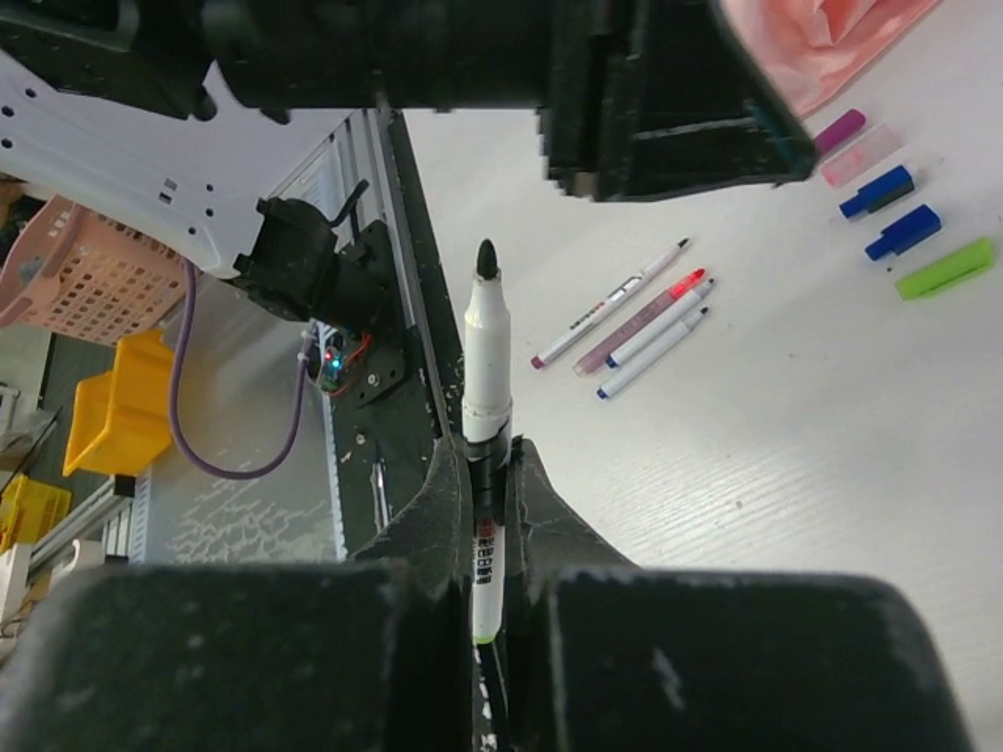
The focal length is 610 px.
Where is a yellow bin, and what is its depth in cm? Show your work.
Position in the image: (119, 431)
Opposite edges: (116, 473), (119, 340)
Span in the image = sqrt((119 - 116)^2 + (473 - 340)^2) = 133 px
Physical span: about 16.8 cm
Distance = focal length * physical span / span in the image = 610 * 16.8 / 133 = 77.1 cm
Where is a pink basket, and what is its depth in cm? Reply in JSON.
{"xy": [102, 285], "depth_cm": 82.3}
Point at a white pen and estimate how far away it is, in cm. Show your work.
Position in the image: (635, 282)
Opposite edges: (533, 365), (689, 239)
Span in the image = sqrt((689 - 533)^2 + (365 - 239)^2) = 201 px
Physical span: about 13.5 cm
Distance = focal length * physical span / span in the image = 610 * 13.5 / 201 = 41.0 cm
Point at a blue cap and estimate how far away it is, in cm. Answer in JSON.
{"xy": [920, 223], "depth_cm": 31.0}
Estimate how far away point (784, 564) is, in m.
0.309
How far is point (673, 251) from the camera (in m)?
0.401
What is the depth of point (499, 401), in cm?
11.7
